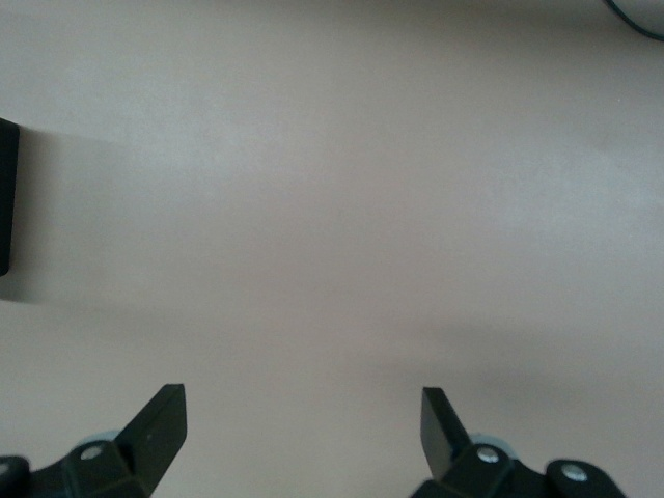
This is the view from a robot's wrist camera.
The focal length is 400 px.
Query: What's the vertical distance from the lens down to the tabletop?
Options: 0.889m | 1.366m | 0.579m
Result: 0.579m
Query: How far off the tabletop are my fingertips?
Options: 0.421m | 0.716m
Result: 0.421m
